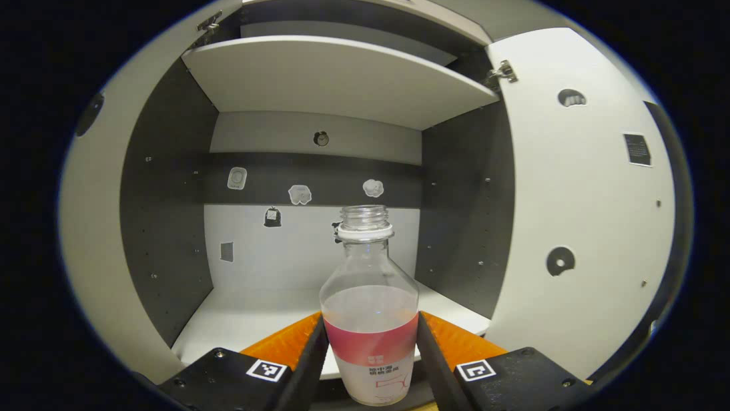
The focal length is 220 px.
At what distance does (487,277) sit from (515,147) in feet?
0.762

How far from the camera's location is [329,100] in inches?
13.88

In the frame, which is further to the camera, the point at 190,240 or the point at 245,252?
the point at 245,252

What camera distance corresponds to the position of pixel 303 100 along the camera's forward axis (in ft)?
1.135

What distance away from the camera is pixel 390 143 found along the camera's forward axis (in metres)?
0.462

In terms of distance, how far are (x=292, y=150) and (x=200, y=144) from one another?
19.0cm

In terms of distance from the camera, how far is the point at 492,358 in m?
0.054

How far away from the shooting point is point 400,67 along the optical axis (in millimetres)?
236

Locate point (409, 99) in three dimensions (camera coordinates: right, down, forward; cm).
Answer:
(7.7, -21.8, 33.7)

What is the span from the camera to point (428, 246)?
453 millimetres

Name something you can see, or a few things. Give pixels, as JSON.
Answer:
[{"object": "clear bottle", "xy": [370, 311]}]

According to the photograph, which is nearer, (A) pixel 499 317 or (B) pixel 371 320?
(B) pixel 371 320

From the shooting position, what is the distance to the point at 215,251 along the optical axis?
355mm

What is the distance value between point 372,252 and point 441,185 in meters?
0.360

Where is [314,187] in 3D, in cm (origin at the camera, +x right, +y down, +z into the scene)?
(-10.1, -4.2, 41.7)

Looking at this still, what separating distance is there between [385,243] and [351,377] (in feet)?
0.361

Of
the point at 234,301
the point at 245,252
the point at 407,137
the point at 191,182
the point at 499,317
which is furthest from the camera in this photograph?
the point at 407,137

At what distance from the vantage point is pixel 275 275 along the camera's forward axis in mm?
399
